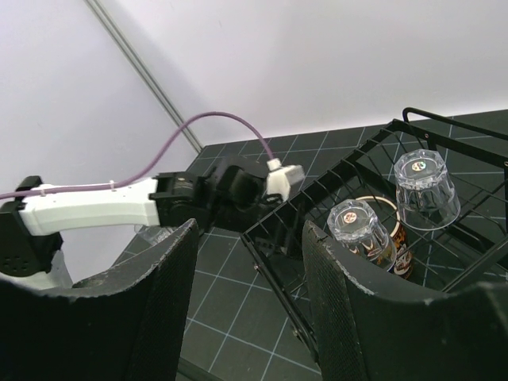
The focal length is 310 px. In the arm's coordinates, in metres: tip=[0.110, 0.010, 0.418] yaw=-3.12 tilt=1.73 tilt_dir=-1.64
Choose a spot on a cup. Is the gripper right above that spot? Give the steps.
Cup: at (427, 200)
Where the gripper would land: below the image
Error right in the image: about 0.112 m
Error up in the image: about 0.136 m
Image right, in the arm's axes = (cos(yaw), sin(yaw)) = (cos(-3.12), sin(-3.12)) = (-1.000, -0.022)
Image up, in the arm's axes = (-sin(yaw), cos(yaw)) = (0.022, -1.000)
Move = error right * image right + error up * image up = 0.112 * (-1.000, -0.022) + 0.136 * (0.022, -1.000) = (-0.109, -0.138) m
New position = tip + move = (0.110, 0.010) + (-0.109, -0.138) = (0.001, -0.128) m
Distance to move = sqrt((-0.109)^2 + (-0.138)^2) = 0.176 m
Lined up (within 0.02 m)? 0.176 >= 0.02, so no
